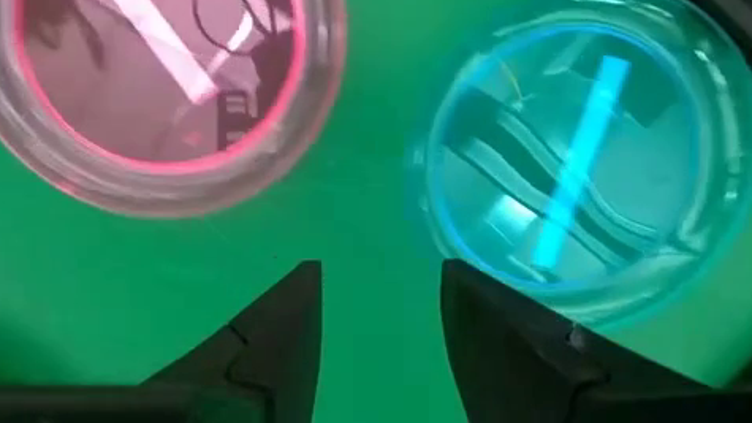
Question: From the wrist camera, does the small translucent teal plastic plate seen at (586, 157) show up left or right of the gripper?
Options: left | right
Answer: right

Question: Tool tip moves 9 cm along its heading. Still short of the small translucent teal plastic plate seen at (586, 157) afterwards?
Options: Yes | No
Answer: Yes

